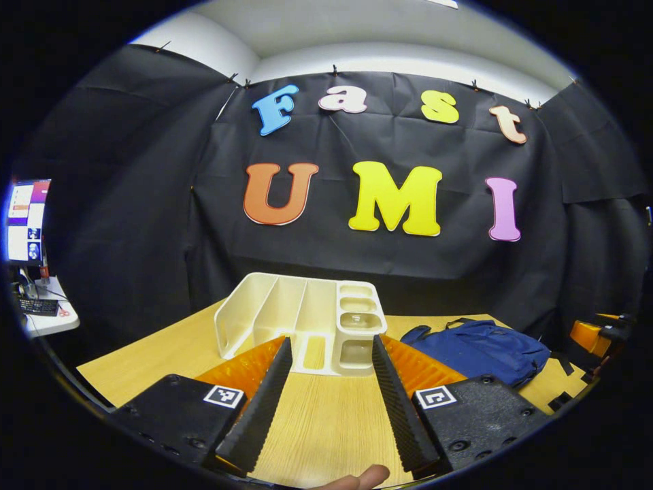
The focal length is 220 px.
[request] what's the real distance the cream bookshelf @ 305,323 to pixel 273,236
[reply] 15.7 in
[request] what's the real distance pixel 245,159 to pixel 183,344
[reply] 32.3 in
[request] what's the real distance pixel 360,103 to pixel 321,272
[reply] 33.2 in
[request] what's the real distance pixel 262,153 to pixel 252,154
[reply] 1.9 in
[request] I need to know which is nearer the camera, pixel 273,236 or pixel 183,344.
[reply] Pixel 183,344
[request] The cream bookshelf @ 305,323 and pixel 360,103: which is further from the camera?
[reply] Pixel 360,103
